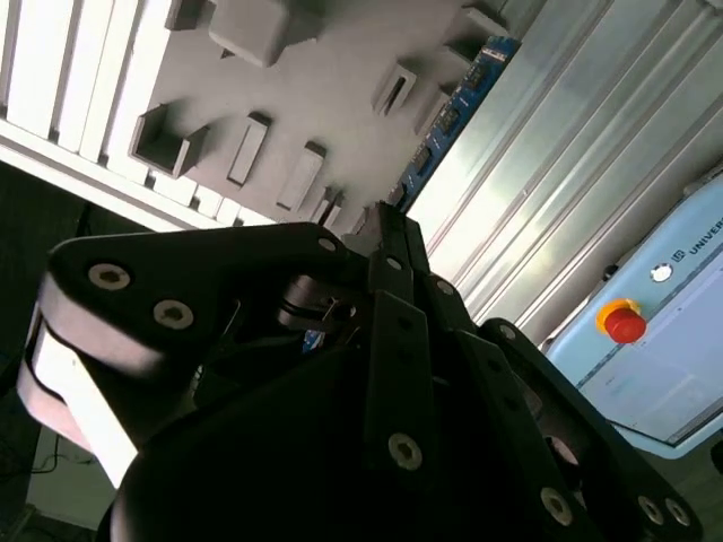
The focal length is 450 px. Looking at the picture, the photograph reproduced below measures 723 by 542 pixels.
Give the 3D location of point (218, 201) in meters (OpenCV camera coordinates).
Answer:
(-0.121, -0.056, 0.382)

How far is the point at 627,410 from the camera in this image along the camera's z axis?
1.465ft

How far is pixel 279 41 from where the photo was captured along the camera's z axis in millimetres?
189

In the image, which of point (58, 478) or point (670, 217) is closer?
point (670, 217)

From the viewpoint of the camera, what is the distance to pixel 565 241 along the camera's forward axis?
15.33 inches

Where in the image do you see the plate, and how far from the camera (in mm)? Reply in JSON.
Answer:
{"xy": [340, 92], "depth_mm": 328}

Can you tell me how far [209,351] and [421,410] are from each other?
0.036 m

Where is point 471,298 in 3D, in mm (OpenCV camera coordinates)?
(105, 29, 423)

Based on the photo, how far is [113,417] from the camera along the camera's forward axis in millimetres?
65

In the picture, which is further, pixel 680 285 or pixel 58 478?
pixel 58 478

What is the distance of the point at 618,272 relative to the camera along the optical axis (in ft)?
1.187

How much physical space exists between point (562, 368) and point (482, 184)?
0.610ft

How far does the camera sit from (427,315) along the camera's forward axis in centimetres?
11.7

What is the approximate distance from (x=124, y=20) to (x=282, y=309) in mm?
312

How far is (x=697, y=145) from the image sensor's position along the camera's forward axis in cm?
34.3

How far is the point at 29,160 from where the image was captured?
36.6 centimetres

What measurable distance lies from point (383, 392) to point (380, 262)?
5.0 cm

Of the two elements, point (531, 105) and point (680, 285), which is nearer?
point (531, 105)
